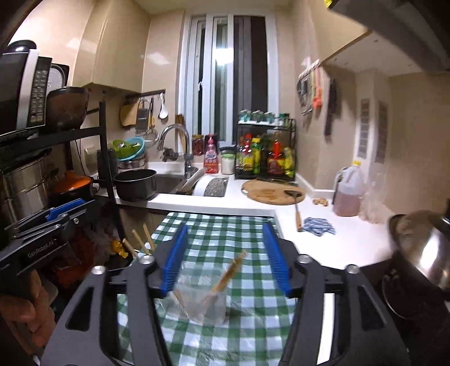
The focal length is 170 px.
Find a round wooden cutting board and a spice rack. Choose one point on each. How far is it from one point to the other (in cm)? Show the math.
Round wooden cutting board: pixel (264, 192), depth ≈ 86.4 cm
Spice rack: pixel (286, 135), depth ≈ 113.2 cm
Offset across the image ≈ 45.1 cm
Depth offset = 113.2 - 86.4 = 26.8 cm
Distance = √(offset across the image² + depth offset²) = √(45.1² + 26.8²) = 52.5 cm
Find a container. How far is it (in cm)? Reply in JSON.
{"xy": [349, 189], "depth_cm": 60.4}
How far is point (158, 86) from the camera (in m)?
1.131
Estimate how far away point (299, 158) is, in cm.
102.0
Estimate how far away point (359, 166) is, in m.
0.581
